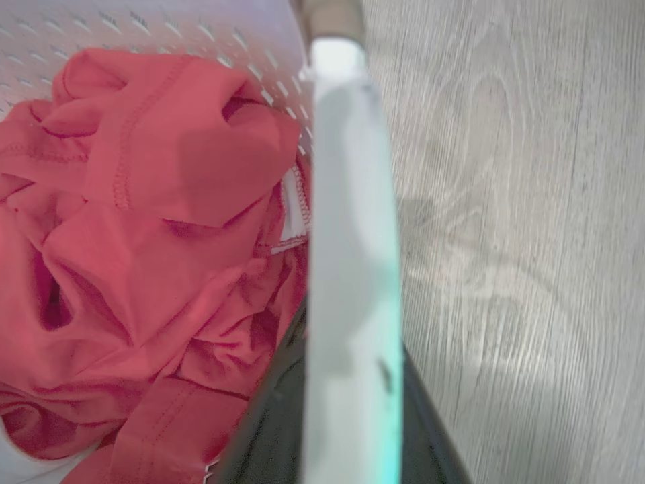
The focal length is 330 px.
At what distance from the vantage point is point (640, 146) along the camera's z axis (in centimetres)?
23.9

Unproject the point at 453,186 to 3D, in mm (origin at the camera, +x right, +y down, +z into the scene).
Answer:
(103, -44, 256)

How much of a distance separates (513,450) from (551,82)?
0.288 m

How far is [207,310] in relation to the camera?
6.28 inches

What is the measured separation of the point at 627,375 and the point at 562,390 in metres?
0.051

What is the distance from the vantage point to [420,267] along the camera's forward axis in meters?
0.257

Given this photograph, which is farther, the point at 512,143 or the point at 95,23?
the point at 512,143

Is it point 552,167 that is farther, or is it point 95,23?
point 552,167

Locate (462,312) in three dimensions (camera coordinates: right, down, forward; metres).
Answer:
(0.108, 0.055, 0.252)

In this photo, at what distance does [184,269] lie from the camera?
148mm

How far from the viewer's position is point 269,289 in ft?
0.553

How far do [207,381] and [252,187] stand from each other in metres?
0.097

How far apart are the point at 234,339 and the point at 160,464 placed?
61 mm

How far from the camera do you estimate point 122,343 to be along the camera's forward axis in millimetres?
162

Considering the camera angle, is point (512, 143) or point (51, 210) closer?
point (51, 210)

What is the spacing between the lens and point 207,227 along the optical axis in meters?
0.143

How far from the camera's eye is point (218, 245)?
0.146 metres

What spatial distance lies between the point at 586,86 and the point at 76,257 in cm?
35.4

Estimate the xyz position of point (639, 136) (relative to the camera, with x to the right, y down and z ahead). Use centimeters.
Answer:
(24.8, -8.2, 24.0)

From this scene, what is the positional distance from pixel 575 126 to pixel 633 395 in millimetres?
212

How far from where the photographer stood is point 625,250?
23.9cm
